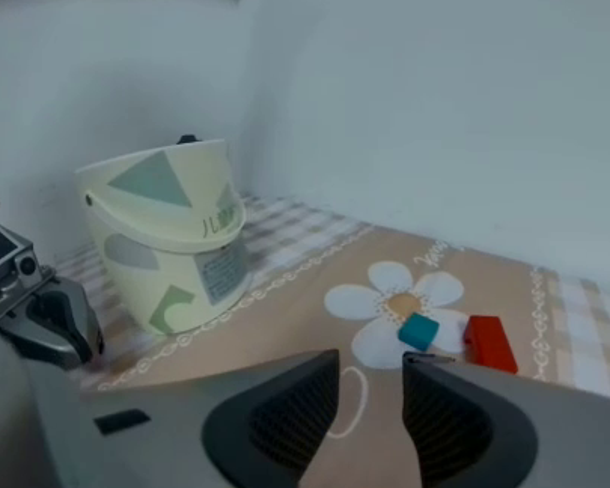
The teal block near [419, 330] and pixel [172, 234] sit about 0.252 metres from each other.
Pixel [374, 335] and pixel [514, 345] sit about 0.150 metres from each other.
Pixel [255, 64] and pixel [252, 146] sit about 0.264 metres from each other.
Pixel [439, 419] and pixel [231, 151] sit about 0.884 metres from each other.
Comparing how far pixel [439, 419] and the teal block near [419, 330] are from the camera, the nearer is pixel [439, 419].
The camera sees pixel [374, 335] at a depth of 0.217 metres.
In this image, the depth of pixel [255, 64] is roughly 0.613 metres.
The depth of pixel [231, 151] is 0.791 metres.
